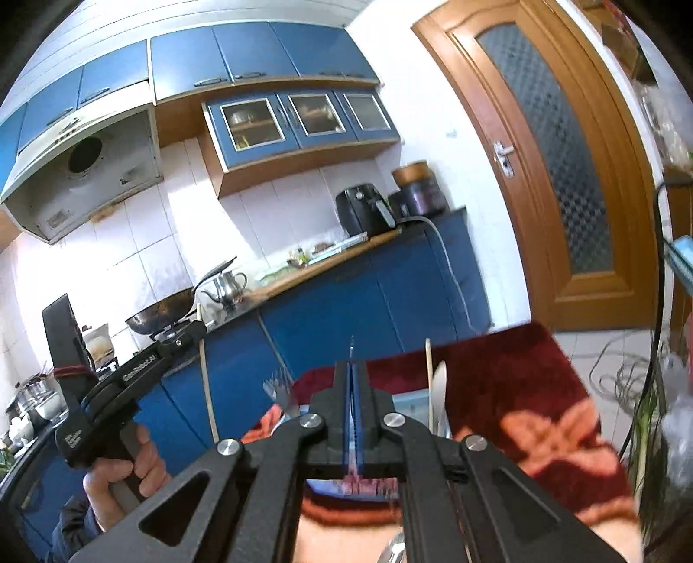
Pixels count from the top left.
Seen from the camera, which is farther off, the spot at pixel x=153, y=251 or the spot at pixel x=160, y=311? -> The spot at pixel x=153, y=251
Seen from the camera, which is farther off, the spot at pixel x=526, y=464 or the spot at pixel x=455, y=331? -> The spot at pixel x=455, y=331
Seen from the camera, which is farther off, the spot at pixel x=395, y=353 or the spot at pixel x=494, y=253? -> The spot at pixel x=494, y=253
